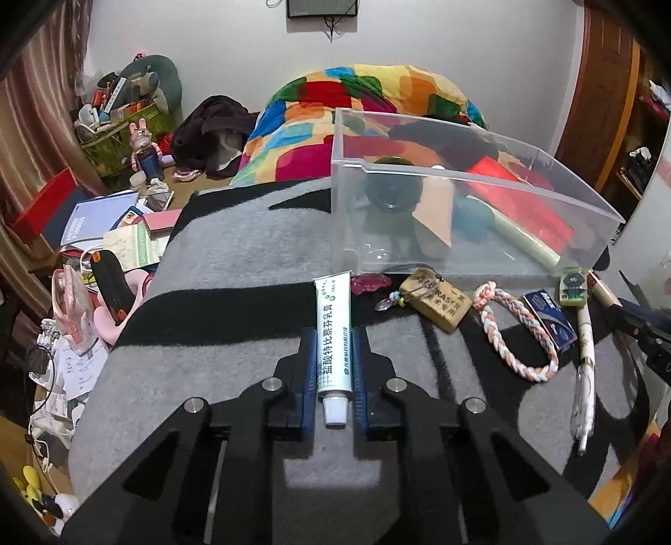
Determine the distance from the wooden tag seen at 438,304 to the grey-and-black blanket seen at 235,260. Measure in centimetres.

Around 12.9 cm

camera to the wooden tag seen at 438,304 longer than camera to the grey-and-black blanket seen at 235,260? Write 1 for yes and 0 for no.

0

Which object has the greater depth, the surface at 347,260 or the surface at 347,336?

The surface at 347,260

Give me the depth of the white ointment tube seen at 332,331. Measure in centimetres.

Around 12.1 cm

